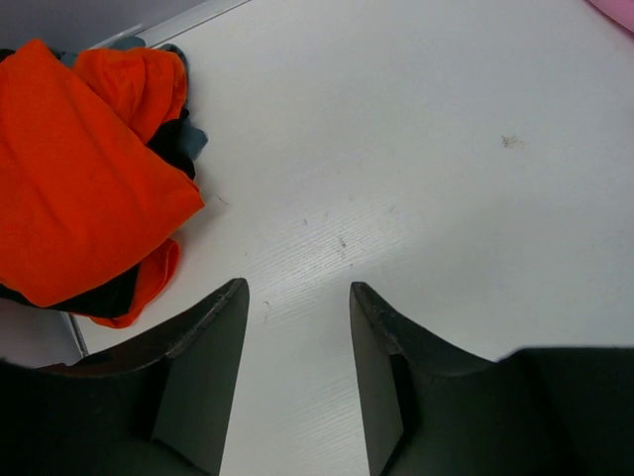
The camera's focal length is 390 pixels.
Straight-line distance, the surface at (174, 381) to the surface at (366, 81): 38.4 centimetres.
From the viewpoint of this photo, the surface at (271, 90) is 40.4 centimetres away.
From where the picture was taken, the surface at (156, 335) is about 9.1 centimetres away.
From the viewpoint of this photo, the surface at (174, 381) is 7.4 centimetres away.
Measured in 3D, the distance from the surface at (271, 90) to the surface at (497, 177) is 24.5 centimetres.
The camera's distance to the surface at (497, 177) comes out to 37.8 centimetres.
